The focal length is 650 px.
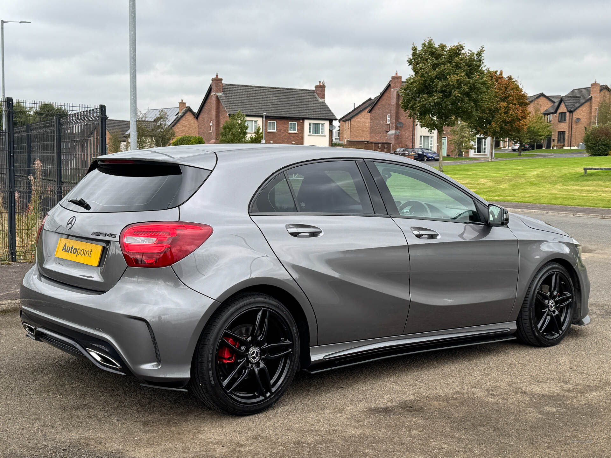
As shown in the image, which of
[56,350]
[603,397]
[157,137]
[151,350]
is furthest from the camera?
[157,137]

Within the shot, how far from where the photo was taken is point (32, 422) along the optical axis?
3.68 m

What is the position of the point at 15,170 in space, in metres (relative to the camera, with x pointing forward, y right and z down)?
(9.05, -4.08, -0.82)

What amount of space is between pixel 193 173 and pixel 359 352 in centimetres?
159

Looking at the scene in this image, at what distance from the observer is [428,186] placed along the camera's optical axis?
4914mm

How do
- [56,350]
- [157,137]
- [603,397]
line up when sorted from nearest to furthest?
[603,397] < [56,350] < [157,137]

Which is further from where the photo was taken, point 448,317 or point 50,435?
point 448,317

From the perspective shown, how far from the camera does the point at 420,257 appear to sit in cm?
450

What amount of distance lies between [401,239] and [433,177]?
753 mm

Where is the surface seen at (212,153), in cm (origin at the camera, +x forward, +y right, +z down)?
(406, -59, -48)

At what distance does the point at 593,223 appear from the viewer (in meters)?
16.6

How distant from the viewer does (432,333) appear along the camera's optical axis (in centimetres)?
467

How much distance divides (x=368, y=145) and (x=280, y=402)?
71.7 metres

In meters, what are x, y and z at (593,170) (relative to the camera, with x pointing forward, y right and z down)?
(32.91, 14.72, -2.98)

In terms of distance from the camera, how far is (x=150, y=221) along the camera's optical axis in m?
3.58

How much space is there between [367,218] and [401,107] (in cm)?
4468

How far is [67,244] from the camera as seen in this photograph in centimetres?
396

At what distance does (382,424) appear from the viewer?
12.2 feet

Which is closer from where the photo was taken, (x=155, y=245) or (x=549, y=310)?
(x=155, y=245)

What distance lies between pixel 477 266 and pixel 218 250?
2.14 m

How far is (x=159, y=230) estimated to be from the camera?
354 centimetres

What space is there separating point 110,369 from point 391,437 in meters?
1.60
